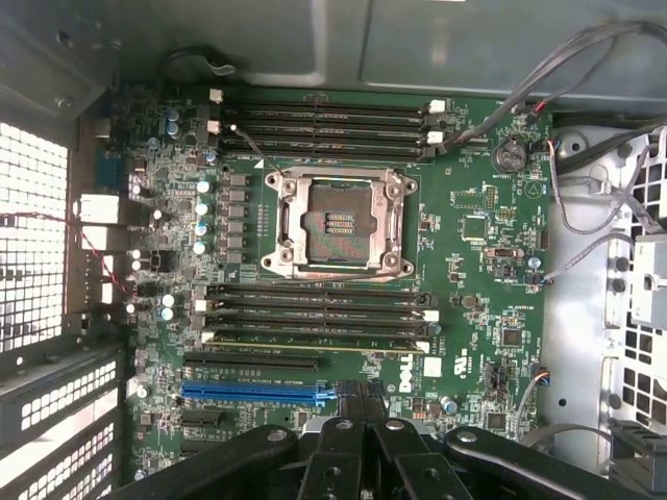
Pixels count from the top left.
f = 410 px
Query: Give me the range from the camera to the spot at <52, 392>.
Result: Its depth is about 20.8 cm.
Query: Give me the range from the camera to the spot at <329, 73>.
Result: Its depth is about 26.4 cm.
Query: Give me the range from the camera to the spot at <294, 59>.
Result: Its depth is about 25.4 cm.
Query: Give me the range from the camera to the spot at <469, 249>.
Result: Its depth is about 28.3 cm.
Query: Give me the range from the camera to the spot at <42, 231>.
Result: Its depth is about 22.6 cm.
Query: Give me the range from the camera to the spot at <98, 128>.
Result: Its depth is about 25.7 cm.
Query: The spot at <501, 453> is how far from the camera?
Result: Depth: 8.9 cm.
